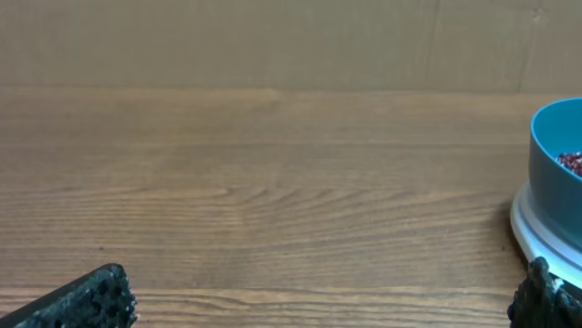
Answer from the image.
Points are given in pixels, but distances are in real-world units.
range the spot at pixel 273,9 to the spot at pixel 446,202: 14.1 inches
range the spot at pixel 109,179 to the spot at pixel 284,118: 8.6 inches
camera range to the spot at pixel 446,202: 14.9 inches
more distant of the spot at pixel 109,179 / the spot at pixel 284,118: the spot at pixel 284,118
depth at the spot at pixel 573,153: 13.3 inches
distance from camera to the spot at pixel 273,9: 22.2 inches
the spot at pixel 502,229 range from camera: 13.5 inches
